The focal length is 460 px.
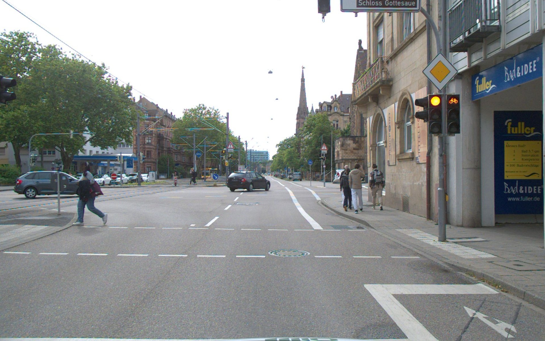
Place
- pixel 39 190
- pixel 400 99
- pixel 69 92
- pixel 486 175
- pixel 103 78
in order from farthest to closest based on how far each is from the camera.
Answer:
pixel 103 78 > pixel 69 92 > pixel 39 190 > pixel 400 99 > pixel 486 175

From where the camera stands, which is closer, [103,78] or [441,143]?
[441,143]

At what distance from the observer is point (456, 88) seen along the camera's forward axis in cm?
1236

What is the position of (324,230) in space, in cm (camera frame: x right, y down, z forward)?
(125, 157, 1215)

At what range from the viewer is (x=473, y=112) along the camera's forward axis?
12.1m

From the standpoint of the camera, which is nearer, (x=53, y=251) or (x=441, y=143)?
(x=53, y=251)

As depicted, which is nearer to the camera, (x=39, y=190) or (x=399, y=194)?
(x=399, y=194)

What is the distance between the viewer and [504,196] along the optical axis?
1235 cm

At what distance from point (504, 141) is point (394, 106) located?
5.47 metres

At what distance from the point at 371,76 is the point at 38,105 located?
59638mm

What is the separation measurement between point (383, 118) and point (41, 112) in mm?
60730

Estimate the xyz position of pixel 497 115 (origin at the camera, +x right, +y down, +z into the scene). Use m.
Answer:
(5.96, -1.34, 12.39)

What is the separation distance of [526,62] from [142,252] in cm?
858

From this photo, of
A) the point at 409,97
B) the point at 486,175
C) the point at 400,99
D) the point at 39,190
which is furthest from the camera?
the point at 39,190

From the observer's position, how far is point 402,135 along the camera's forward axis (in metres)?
16.7

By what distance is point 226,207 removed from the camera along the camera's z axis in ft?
66.3

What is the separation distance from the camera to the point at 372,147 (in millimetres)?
21120

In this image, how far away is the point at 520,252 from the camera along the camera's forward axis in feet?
27.2

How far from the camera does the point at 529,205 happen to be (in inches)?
488

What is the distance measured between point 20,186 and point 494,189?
23004 millimetres

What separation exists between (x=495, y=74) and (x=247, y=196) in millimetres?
18791

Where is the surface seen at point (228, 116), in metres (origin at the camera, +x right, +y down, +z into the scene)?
(-5.32, -5.31, 50.40)

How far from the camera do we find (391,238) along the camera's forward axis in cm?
1054
